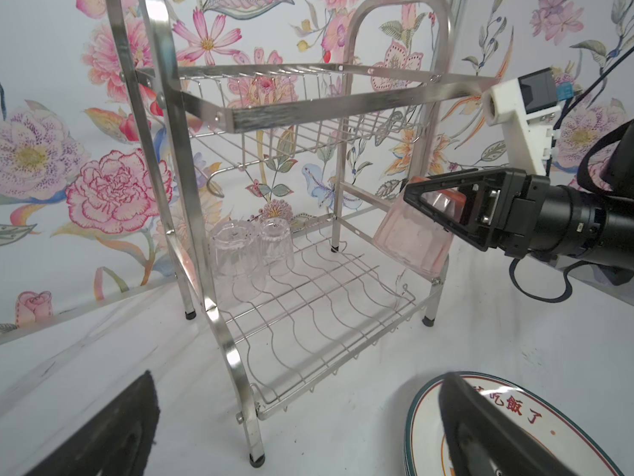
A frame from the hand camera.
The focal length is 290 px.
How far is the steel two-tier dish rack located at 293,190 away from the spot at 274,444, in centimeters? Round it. 48 cm
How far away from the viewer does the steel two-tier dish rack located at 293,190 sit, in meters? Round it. 0.68 m
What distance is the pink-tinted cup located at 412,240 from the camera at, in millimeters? 299 mm
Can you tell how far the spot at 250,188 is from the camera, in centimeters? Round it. 61 cm
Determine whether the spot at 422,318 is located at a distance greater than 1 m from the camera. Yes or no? no
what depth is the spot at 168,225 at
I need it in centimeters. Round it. 37 cm
